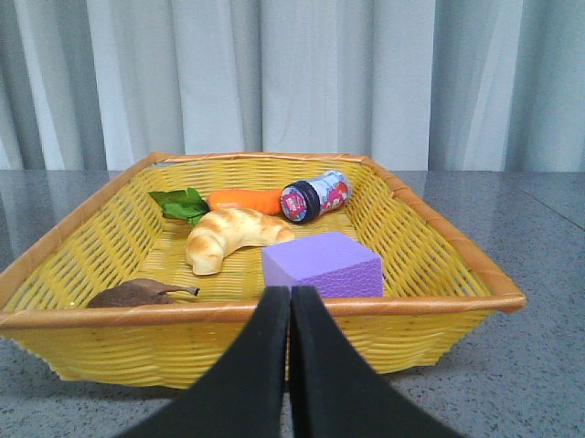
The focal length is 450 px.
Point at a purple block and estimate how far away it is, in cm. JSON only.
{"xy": [330, 262], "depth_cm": 27.6}
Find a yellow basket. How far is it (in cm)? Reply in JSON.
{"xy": [443, 285], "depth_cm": 30.1}
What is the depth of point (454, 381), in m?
0.28
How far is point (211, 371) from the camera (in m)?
0.07
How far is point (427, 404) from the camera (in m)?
0.26
